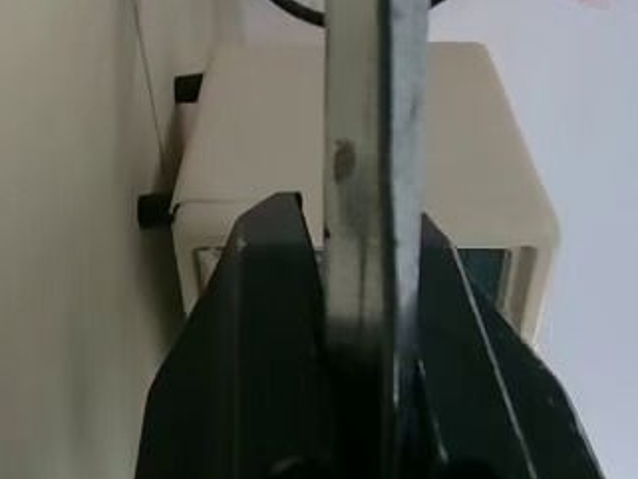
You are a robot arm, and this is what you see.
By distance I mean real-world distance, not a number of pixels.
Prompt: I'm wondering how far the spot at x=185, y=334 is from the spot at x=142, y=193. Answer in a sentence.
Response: The estimated distance from the spot at x=185, y=334 to the spot at x=142, y=193 is 0.193 m.

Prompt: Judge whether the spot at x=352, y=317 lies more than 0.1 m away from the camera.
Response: No.

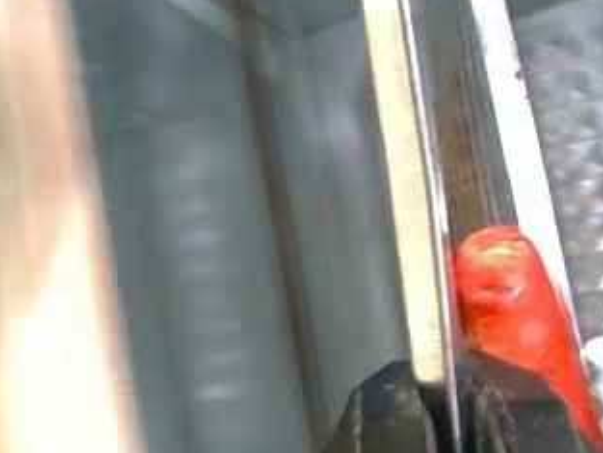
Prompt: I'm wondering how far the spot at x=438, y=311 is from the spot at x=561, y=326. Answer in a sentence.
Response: The estimated distance from the spot at x=438, y=311 to the spot at x=561, y=326 is 0.041 m.

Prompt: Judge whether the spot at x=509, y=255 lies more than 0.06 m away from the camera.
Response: Yes.

